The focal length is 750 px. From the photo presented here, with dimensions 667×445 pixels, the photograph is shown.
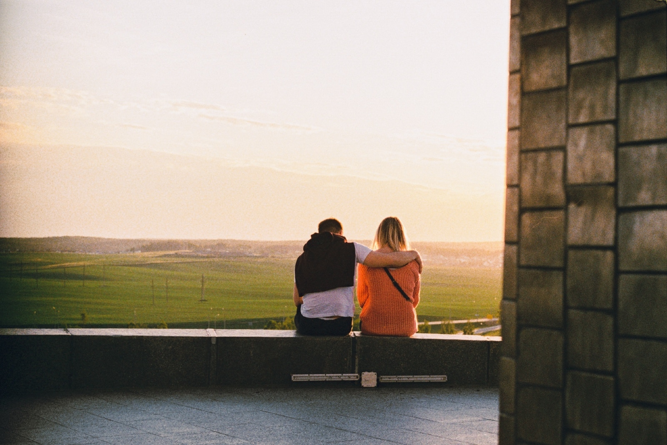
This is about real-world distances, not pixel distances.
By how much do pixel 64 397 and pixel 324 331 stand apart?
2.31 metres

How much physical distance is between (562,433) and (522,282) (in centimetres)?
46

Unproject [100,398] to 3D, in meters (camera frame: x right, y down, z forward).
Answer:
(-1.89, 1.43, 6.07)

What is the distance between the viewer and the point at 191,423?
17.3 ft

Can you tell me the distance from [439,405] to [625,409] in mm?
4293

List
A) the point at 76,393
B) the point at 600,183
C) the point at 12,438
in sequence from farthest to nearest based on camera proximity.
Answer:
the point at 76,393
the point at 12,438
the point at 600,183

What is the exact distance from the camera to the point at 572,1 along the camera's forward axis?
7.37ft

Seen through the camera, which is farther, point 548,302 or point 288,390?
point 288,390

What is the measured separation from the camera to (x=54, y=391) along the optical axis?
6.30 m

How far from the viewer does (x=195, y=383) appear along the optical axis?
666cm

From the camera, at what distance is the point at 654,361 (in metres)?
2.02

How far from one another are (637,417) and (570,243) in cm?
51

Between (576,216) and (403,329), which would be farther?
(403,329)

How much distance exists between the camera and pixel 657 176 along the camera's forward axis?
6.66ft

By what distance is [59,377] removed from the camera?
20.8 feet

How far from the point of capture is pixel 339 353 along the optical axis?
270 inches

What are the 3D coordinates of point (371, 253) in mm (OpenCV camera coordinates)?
(355, 285, 6957)

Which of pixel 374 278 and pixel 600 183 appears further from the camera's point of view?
pixel 374 278

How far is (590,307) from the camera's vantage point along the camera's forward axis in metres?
2.15

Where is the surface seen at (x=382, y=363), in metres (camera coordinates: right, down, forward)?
(0.45, 1.31, 6.96)

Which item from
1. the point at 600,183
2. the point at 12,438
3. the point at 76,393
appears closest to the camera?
the point at 600,183

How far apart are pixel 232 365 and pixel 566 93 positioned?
507 centimetres

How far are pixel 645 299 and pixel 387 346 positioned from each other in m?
5.03
